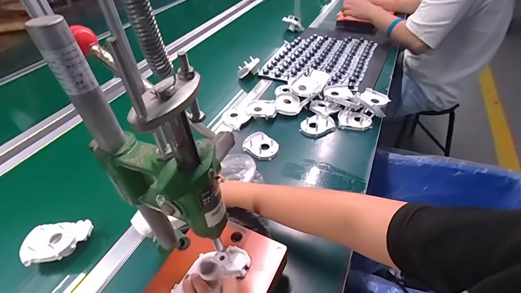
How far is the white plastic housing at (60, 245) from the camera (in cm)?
47.7
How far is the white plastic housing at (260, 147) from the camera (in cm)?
65.1
